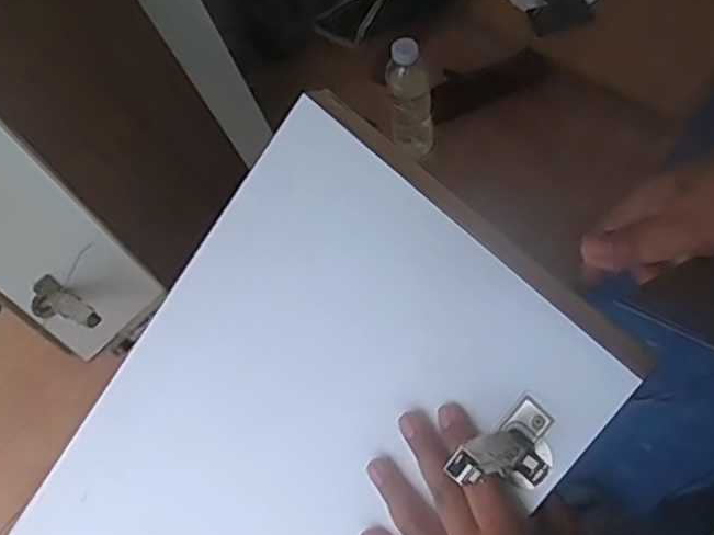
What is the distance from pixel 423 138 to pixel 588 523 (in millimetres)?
794

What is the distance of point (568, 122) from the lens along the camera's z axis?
91.5 cm

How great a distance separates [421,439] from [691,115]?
0.882m

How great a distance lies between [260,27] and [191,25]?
0.825 feet

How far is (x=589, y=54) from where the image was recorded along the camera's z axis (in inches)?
42.15

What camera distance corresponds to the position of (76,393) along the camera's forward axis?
86.7 cm

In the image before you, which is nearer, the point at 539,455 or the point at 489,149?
the point at 539,455

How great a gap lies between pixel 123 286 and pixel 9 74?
308 millimetres

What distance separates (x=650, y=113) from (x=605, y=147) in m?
0.104

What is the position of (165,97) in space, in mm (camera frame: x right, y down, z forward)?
(-178, -163, 677)

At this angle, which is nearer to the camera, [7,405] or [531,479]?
[531,479]

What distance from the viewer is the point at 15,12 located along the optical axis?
56.4 cm

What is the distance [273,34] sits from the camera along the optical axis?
1.016 m

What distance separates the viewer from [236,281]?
663mm

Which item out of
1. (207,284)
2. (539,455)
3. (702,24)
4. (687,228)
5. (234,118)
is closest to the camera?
(687,228)

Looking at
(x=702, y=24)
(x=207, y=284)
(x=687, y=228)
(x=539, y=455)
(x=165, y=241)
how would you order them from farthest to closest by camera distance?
1. (x=702, y=24)
2. (x=165, y=241)
3. (x=207, y=284)
4. (x=539, y=455)
5. (x=687, y=228)

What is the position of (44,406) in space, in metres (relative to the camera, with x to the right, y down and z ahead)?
(-0.354, 0.158, 0.868)

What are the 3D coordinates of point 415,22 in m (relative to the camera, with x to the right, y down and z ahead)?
(0.094, -0.390, 1.076)

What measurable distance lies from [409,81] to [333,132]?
36.7 centimetres

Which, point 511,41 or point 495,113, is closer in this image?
point 495,113

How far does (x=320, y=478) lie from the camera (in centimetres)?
68.7

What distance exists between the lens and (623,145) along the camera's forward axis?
34.95 inches

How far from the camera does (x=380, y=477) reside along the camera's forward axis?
0.459 m
